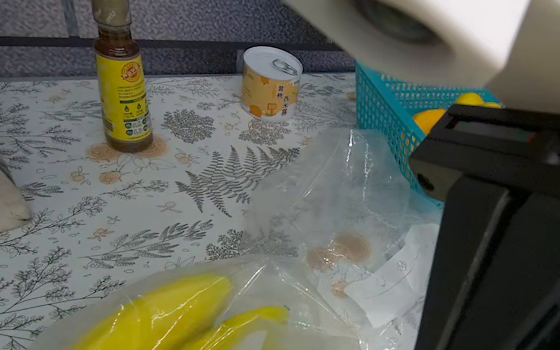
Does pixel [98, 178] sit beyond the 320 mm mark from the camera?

yes

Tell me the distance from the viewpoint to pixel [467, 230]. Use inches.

Pixel [467, 230] sits about 4.0 in away.

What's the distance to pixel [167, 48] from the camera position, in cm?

Its depth is about 63.5 cm.

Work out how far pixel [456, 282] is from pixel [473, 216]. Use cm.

Roughly 1.8 cm.

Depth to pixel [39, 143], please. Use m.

0.487 m or so.

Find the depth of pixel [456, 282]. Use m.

Somewhere near 0.098 m.

